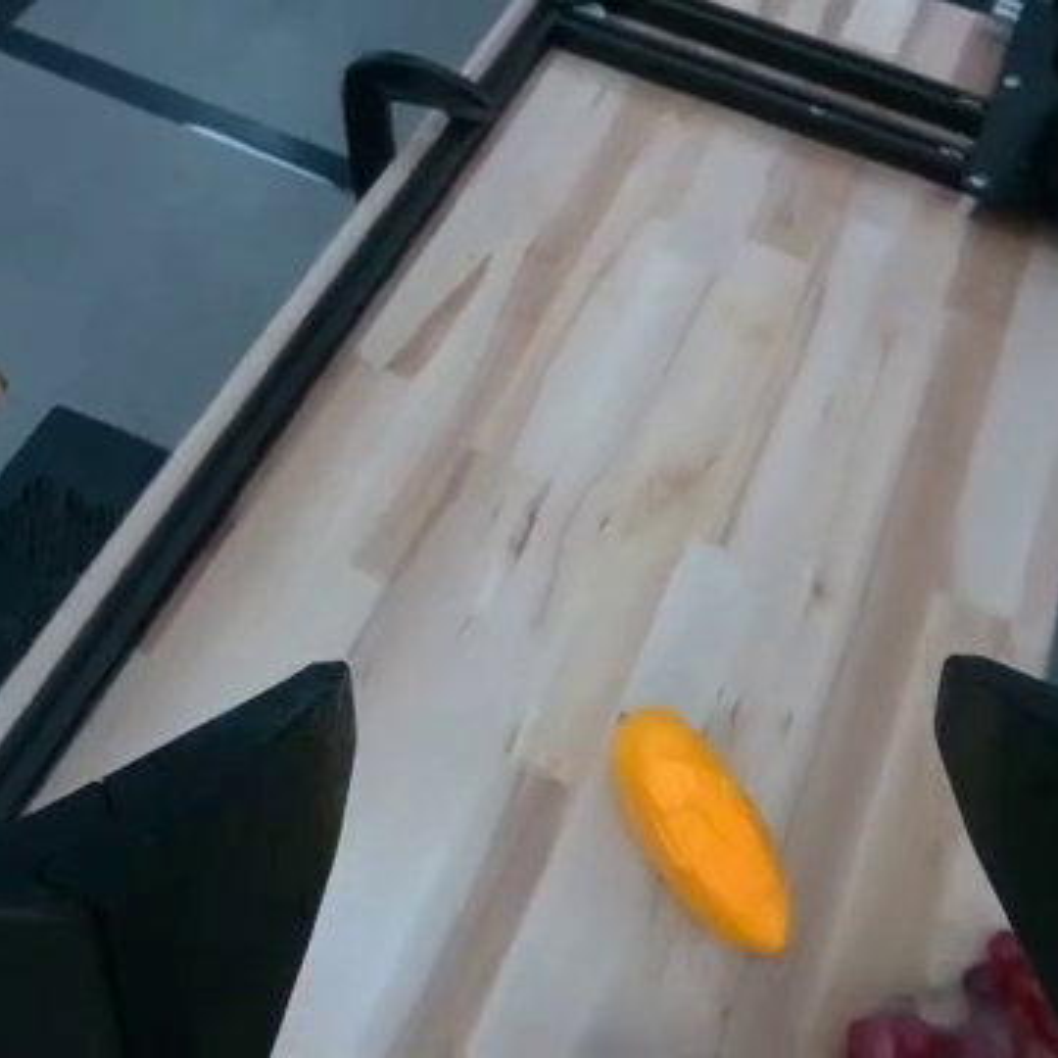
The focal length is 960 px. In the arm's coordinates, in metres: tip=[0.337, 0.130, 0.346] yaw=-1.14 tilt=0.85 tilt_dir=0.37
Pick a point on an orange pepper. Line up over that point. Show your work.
Orange pepper: at (697, 833)
Where the gripper would land: (529, 967)
Error right in the image ≈ 0.070 m
Error up in the image ≈ 0.049 m
Image right, in the arm's axes = (cos(yaw), sin(yaw)) = (cos(-1.14), sin(-1.14)) = (0.418, -0.909)
Image up, in the arm's axes = (-sin(yaw), cos(yaw)) = (0.909, 0.418)
Move = error right × image right + error up × image up = 0.070 × (0.418, -0.909) + 0.049 × (0.909, 0.418) = (0.074, -0.043) m
New position = tip + move = (0.337, 0.130) + (0.074, -0.043) = (0.411, 0.087) m
Distance to move = √(0.074² + (-0.043)²) = 0.086 m
Lined up before the move (within 0.02 m)? 0.086 ≥ 0.02, so no
